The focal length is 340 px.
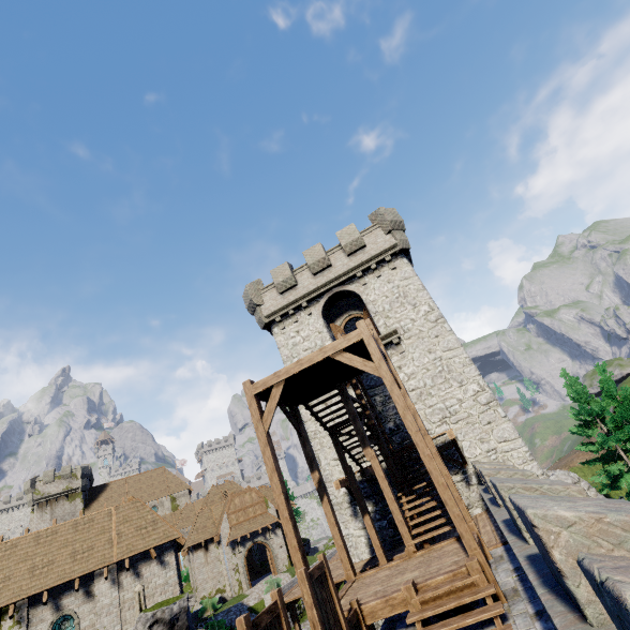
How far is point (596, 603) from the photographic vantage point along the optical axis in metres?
3.08

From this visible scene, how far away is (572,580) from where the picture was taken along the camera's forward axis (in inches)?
125

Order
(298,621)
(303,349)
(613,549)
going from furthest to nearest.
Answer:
(303,349) → (298,621) → (613,549)

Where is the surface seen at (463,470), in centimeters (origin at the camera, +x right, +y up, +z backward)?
(708, -741, -1622)

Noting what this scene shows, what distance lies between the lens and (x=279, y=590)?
5.37 metres

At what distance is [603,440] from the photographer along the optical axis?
2415cm

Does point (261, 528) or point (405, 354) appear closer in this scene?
point (405, 354)

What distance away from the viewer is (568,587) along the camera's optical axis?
10.5 feet

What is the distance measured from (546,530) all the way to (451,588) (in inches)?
184

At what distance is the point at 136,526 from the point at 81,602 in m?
3.93

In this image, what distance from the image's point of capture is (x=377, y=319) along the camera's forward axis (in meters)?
20.1

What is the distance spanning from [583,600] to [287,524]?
6.83 metres

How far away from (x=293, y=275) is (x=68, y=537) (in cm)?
2047

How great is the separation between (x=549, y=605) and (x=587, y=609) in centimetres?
77

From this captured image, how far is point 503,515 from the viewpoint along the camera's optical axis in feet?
27.1

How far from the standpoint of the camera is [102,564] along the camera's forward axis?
63.0 feet

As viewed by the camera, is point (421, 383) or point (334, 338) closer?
point (421, 383)

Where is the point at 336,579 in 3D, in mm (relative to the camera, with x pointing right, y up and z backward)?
(933, -11034, -14319)

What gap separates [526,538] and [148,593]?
73.4 feet

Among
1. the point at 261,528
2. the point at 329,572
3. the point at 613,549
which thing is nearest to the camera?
the point at 613,549

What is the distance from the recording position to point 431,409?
57.8 feet

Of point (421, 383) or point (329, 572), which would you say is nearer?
point (329, 572)

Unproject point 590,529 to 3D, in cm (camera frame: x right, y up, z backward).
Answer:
(265, -206, -326)
